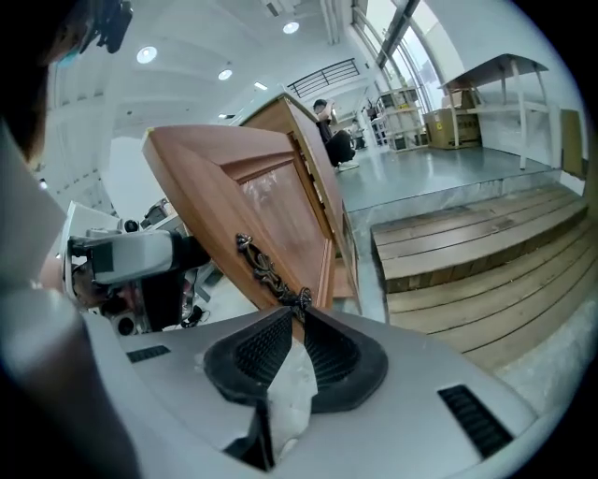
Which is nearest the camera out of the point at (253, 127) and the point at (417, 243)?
the point at (253, 127)
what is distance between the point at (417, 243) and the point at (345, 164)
Straight line: 1.740 meters.
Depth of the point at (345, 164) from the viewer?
Around 1.816 meters.
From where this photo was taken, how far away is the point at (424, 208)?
About 0.555 meters.
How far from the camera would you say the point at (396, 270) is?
Roughly 0.425 meters from the viewpoint.
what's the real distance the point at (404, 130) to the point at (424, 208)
Estimated: 1.843 meters.
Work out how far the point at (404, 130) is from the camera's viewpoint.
Somewhere near 1.416 meters.
